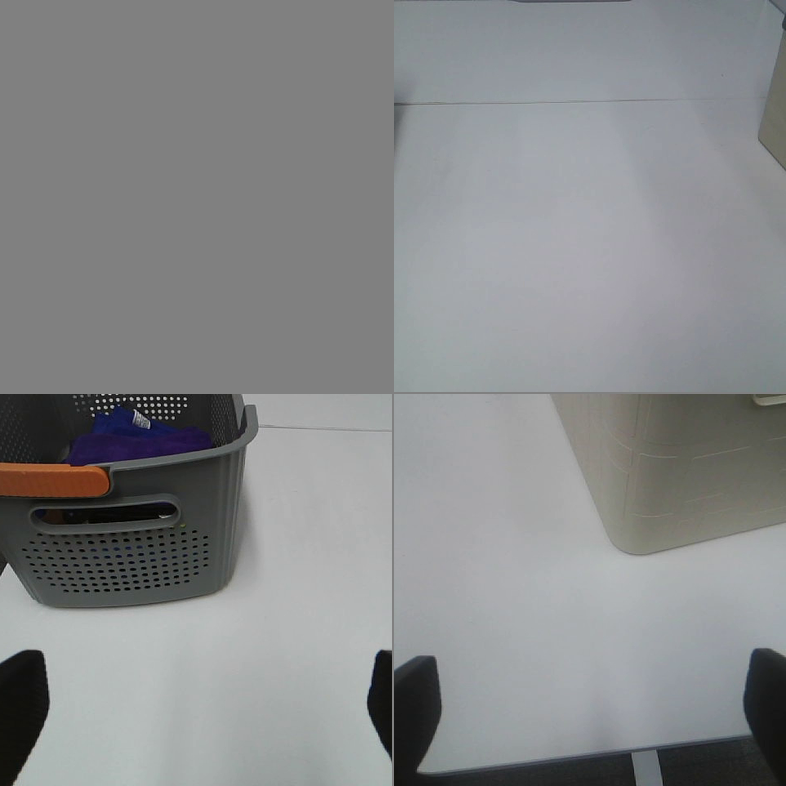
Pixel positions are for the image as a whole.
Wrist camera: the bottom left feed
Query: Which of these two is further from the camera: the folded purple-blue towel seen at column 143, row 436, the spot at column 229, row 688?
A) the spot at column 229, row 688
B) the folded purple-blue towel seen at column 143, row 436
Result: B
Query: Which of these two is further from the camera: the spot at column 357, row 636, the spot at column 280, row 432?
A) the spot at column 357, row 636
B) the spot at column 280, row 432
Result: B
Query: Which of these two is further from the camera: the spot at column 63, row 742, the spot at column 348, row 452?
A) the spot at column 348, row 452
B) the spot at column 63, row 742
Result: A
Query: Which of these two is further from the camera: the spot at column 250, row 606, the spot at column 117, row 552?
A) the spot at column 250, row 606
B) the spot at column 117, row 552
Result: A
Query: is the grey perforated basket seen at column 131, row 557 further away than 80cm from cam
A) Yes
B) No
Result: B
